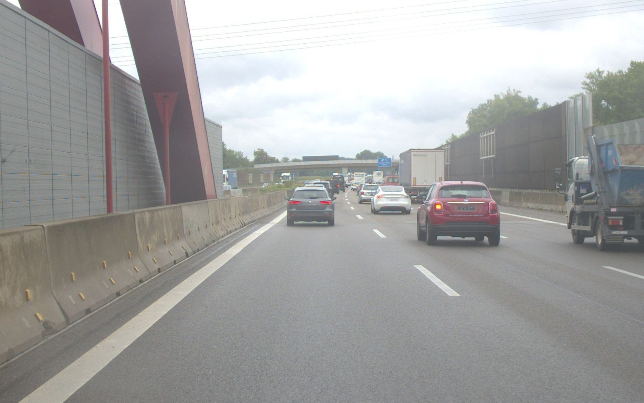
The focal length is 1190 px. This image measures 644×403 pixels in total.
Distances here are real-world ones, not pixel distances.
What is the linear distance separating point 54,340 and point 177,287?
6.27 meters

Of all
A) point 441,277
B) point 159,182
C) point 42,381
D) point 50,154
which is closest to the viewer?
point 42,381

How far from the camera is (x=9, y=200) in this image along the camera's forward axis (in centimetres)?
2020

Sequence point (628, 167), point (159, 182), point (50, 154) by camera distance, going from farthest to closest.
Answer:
point (159, 182) > point (628, 167) > point (50, 154)

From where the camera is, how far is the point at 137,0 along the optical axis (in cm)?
3025

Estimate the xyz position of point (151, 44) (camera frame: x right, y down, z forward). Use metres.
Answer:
(-4.59, -4.17, 32.06)

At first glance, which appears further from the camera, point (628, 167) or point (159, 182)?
point (159, 182)

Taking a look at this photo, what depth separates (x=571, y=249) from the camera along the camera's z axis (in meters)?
27.4

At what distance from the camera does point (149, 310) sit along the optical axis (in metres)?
14.1

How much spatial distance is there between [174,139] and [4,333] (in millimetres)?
27131

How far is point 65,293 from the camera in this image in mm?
12058

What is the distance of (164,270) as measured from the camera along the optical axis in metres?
18.5

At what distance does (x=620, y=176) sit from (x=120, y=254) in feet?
46.9

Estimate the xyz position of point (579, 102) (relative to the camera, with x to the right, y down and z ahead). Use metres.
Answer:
(14.81, -5.65, 68.73)

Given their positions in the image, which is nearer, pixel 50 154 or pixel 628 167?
pixel 50 154

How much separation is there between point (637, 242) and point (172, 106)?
1433 cm

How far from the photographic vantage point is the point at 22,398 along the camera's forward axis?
329 inches

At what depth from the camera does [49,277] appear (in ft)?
37.8

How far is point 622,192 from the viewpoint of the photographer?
85.0 ft

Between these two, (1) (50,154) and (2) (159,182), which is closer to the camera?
(1) (50,154)

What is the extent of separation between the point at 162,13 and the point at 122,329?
1952 cm

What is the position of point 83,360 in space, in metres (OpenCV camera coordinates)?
(-2.00, 1.32, 10.03)

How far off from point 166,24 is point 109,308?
1869 centimetres
